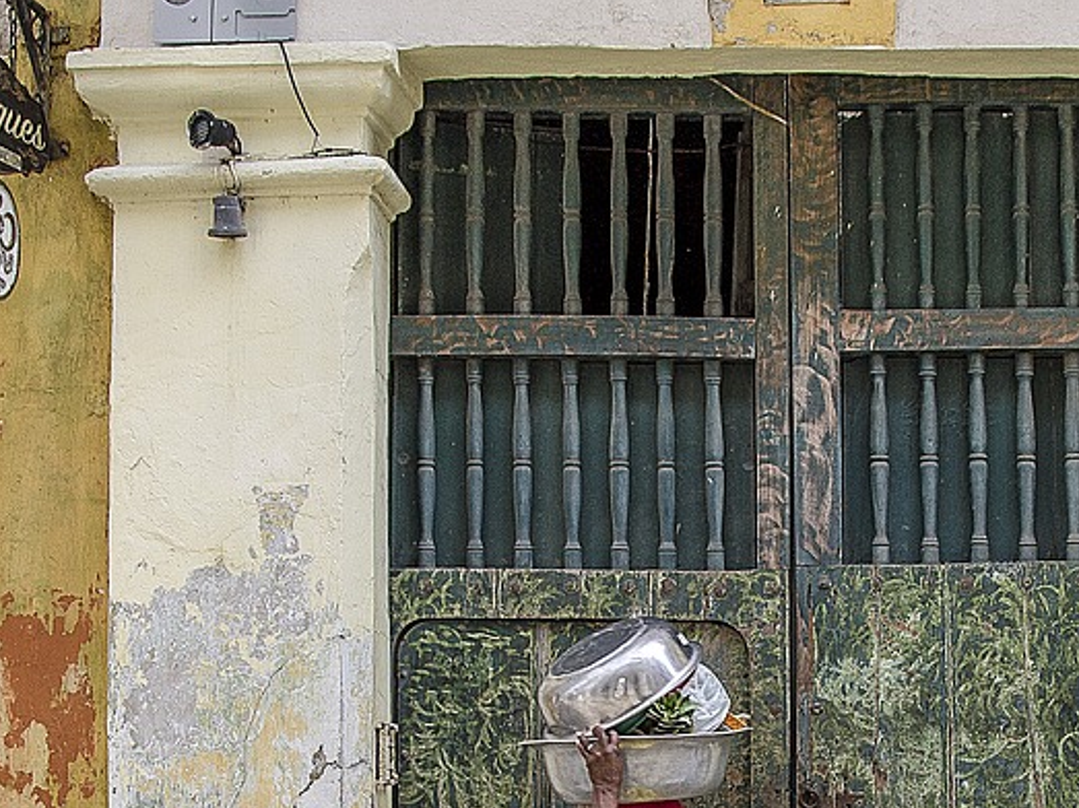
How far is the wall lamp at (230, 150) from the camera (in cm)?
445.7
